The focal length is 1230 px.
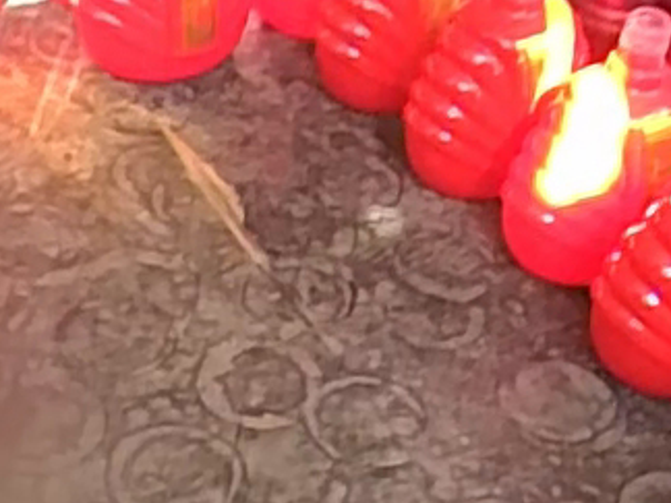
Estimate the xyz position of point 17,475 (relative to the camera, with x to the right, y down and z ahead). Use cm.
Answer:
(-16.1, 11.3, 62.3)

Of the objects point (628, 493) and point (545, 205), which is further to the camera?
point (545, 205)

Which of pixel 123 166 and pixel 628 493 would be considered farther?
pixel 123 166

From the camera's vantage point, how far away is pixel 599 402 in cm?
68.1

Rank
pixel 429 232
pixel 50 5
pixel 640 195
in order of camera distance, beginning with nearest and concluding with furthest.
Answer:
pixel 640 195
pixel 429 232
pixel 50 5

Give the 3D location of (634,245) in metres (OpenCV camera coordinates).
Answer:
(0.157, -0.003, 0.646)

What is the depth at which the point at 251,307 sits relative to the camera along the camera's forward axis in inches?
28.71

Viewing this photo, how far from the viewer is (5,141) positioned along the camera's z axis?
84.0 cm

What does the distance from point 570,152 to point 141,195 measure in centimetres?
28.2

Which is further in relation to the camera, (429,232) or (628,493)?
(429,232)

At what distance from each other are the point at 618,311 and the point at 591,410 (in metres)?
0.057

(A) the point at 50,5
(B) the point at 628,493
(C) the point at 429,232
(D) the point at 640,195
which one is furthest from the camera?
(A) the point at 50,5

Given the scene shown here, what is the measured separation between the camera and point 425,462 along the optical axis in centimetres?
64.5

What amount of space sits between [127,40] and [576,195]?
33.9cm

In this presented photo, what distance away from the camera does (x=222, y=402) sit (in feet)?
2.199

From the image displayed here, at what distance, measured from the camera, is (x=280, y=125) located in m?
0.863

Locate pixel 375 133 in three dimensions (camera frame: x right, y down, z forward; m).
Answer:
(0.028, -0.082, 0.862)

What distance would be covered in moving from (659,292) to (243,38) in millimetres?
405

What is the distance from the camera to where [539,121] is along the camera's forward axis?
0.717m

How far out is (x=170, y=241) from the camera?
30.46 inches

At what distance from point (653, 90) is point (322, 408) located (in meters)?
0.253

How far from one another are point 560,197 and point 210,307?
21.4 centimetres

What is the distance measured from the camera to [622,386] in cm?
69.0
